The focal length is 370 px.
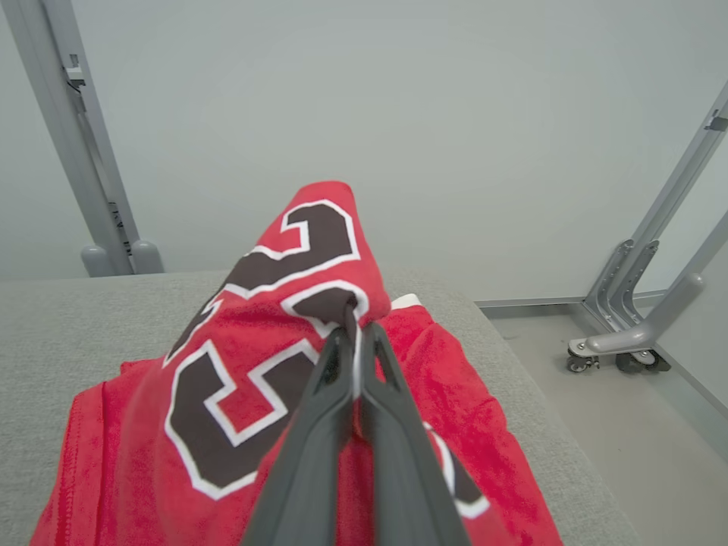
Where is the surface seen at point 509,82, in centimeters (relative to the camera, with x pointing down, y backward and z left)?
(-28.0, -57.4, -21.3)

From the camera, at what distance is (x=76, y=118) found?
47.9 cm

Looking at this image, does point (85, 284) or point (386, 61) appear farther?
point (386, 61)

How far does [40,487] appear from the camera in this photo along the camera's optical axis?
0.577 feet

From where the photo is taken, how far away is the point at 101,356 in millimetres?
254

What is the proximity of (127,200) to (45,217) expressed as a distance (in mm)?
122

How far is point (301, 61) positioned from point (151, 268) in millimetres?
399

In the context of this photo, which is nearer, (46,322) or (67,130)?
(46,322)

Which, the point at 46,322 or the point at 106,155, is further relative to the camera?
the point at 106,155

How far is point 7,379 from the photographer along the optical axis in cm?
22.9

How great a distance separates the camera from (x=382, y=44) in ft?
1.673

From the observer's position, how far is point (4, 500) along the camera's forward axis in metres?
0.168

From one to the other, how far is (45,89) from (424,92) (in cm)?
49.2

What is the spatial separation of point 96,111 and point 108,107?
0.059 feet

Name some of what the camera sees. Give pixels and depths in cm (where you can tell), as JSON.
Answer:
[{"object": "red garment", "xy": [123, 447]}, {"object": "floor", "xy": [663, 454]}, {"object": "grey post", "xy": [70, 130], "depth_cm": 48.4}]

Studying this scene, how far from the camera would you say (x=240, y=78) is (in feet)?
1.633

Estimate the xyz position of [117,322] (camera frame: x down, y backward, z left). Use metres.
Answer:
(0.039, -0.286, 0.196)

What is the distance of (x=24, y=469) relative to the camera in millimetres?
182
